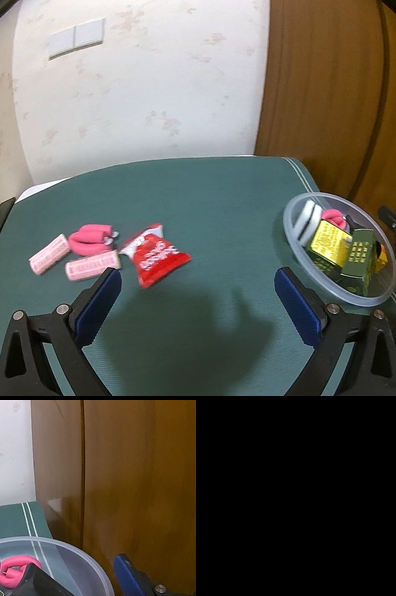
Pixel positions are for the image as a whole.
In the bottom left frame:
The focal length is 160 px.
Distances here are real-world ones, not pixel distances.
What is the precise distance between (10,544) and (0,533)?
0.199 feet

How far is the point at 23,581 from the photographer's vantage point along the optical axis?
0.139 m

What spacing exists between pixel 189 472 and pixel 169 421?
0.036 m

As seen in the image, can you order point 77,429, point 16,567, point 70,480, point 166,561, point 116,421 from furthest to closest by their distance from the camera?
1. point 70,480
2. point 77,429
3. point 16,567
4. point 116,421
5. point 166,561

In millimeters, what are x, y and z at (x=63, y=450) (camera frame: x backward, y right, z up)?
(-277, -59, 86)

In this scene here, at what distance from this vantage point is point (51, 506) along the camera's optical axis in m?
0.399

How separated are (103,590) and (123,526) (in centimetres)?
7.5

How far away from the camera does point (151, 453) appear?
120 millimetres

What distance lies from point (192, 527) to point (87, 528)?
0.163 meters

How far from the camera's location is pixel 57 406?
0.877 feet

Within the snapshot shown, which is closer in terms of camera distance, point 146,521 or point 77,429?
point 146,521

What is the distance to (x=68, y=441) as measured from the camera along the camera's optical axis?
0.825 feet

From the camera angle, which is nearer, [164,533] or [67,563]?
[164,533]

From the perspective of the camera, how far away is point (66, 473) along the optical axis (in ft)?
0.914

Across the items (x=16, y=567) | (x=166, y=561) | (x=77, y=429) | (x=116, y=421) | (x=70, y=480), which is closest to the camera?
(x=166, y=561)

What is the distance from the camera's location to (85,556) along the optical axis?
0.207 metres

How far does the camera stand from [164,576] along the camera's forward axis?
0.395ft

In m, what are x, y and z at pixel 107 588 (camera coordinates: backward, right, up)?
(-0.161, 0.016, -0.099)

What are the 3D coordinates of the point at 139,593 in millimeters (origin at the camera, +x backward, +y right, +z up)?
(-74, 25, -49)

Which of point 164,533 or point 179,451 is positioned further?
point 164,533

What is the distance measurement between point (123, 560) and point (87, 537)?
14.1 centimetres

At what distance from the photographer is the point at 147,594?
0.230ft
